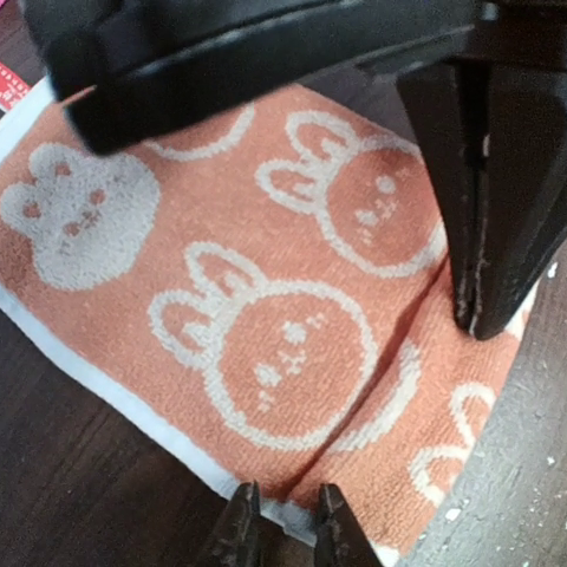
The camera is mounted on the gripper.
Carrying the cloth near (238, 277) to the small red tag means a horizontal move to the left in the frame.
the on-screen vertical direction for getting the cloth near (238, 277) to the small red tag is up
